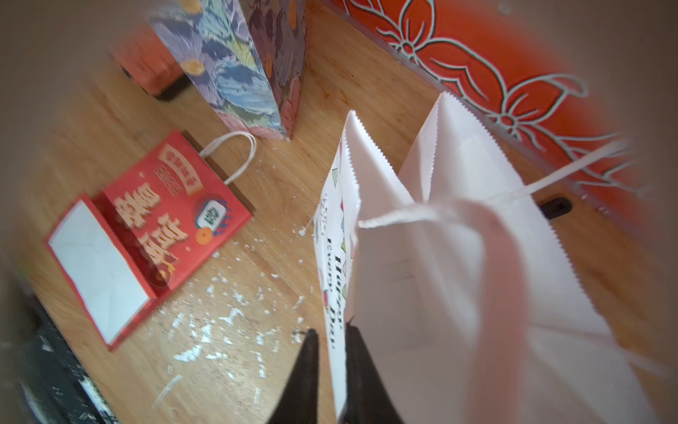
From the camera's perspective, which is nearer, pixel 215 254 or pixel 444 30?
pixel 215 254

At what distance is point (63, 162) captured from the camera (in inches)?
16.43

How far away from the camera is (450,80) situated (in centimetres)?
47.3

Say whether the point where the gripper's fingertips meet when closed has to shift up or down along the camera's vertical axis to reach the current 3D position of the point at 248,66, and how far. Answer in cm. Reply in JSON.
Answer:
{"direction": "up", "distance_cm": 20.5}

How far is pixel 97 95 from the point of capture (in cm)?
45.3

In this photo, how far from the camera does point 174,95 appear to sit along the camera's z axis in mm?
451

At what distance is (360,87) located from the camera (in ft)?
1.506

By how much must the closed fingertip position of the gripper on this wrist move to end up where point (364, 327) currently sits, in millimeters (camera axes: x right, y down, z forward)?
(23, 30, 75)

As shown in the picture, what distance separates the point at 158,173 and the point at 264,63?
0.272 metres

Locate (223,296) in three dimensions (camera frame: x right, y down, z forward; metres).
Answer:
(-0.165, 0.127, 0.362)

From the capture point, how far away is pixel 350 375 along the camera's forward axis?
0.071 m

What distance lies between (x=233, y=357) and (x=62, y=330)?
0.850ft

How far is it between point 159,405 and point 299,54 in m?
0.537

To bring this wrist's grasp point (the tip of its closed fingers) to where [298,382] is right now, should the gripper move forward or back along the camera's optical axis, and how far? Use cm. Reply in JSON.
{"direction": "back", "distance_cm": 2.7}

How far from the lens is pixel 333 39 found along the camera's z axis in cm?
48.8

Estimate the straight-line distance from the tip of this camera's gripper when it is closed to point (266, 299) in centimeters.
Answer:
29.6

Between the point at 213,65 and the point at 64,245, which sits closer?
the point at 213,65

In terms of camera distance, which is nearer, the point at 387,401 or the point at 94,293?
the point at 387,401

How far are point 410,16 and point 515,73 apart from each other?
0.207 m

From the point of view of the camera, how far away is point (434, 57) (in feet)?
1.522

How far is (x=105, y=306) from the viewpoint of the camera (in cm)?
34.7

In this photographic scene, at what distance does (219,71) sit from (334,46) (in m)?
0.279

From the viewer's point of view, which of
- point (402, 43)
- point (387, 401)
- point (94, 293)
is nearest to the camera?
point (387, 401)

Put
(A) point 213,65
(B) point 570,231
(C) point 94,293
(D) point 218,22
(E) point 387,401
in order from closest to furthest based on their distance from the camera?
(E) point 387,401, (D) point 218,22, (A) point 213,65, (C) point 94,293, (B) point 570,231

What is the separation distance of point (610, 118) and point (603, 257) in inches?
7.94

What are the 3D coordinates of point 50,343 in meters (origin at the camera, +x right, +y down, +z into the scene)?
(-0.413, 0.189, 0.348)

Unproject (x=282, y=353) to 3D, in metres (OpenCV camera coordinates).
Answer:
(-0.071, 0.198, 0.344)
